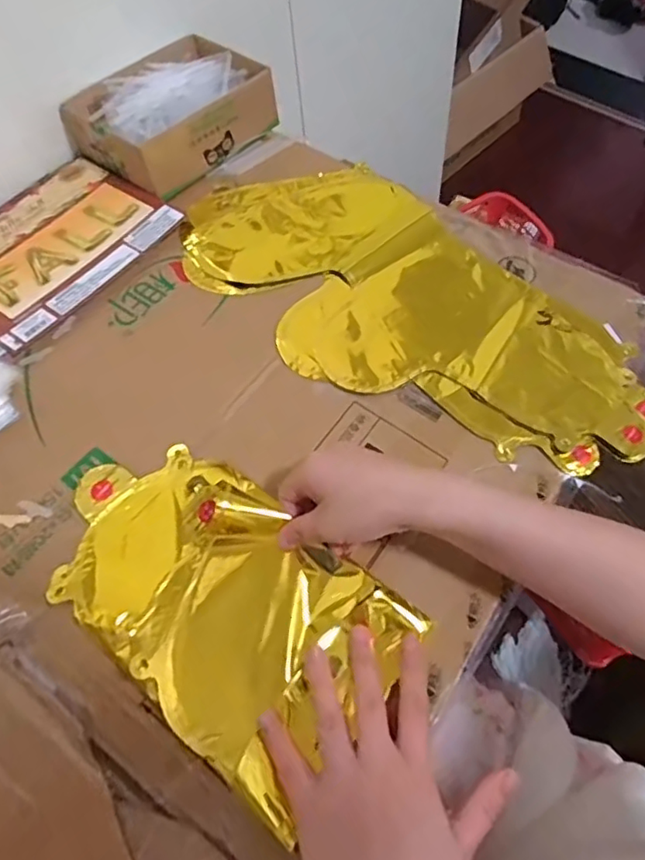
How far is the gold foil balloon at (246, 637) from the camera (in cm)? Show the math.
Edges: (75, 491), (351, 712)
Physical size ≈ 23.1 cm
Apparent size = √((351 − 75)² + (712 − 491)²) = 354 px
Focal length ≈ 600 px
Depth = focal length × physical size ÷ apparent size = 600 × 23.1 ÷ 354 = 39.2 cm
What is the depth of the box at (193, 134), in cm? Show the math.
Edges: (92, 162), (266, 66)
Physical size ≈ 21.9 cm
Apparent size = √((266 − 92)² + (162 − 66)²) = 199 px
Depth = focal length × physical size ÷ apparent size = 600 × 21.9 ÷ 199 = 66.0 cm
